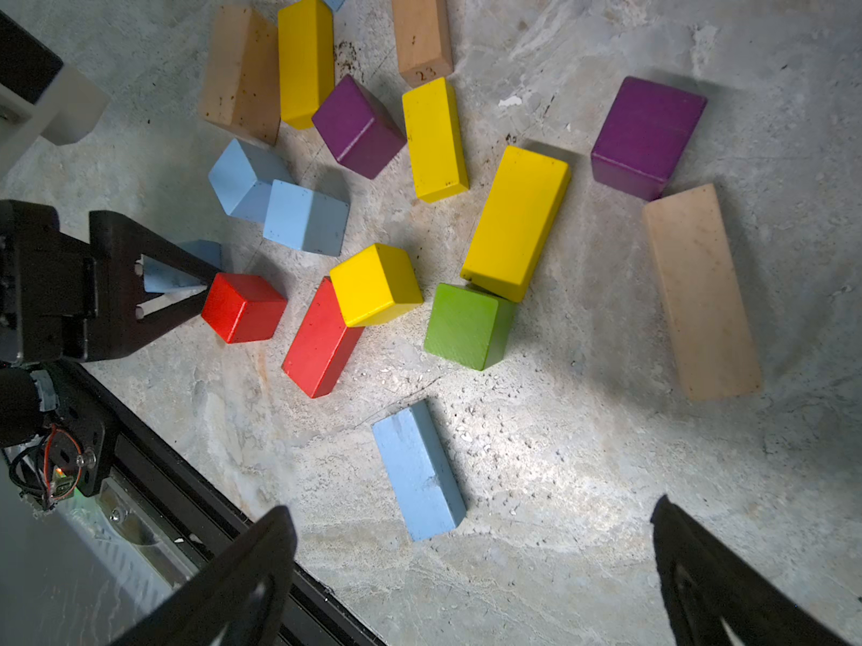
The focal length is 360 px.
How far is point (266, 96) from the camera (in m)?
0.216
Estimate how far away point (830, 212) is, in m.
0.136
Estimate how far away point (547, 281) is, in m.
0.173
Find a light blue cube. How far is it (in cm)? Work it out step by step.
Location: (432, 507)
Edge pixels: (391, 482), (447, 461)
Span in pixels = sqrt((447 - 391)^2 + (482 - 461)^2) = 60 px
Real span: about 3.2 cm
Distance = focal length * real span / span in pixels = 360 * 3.2 / 60 = 19.2 cm
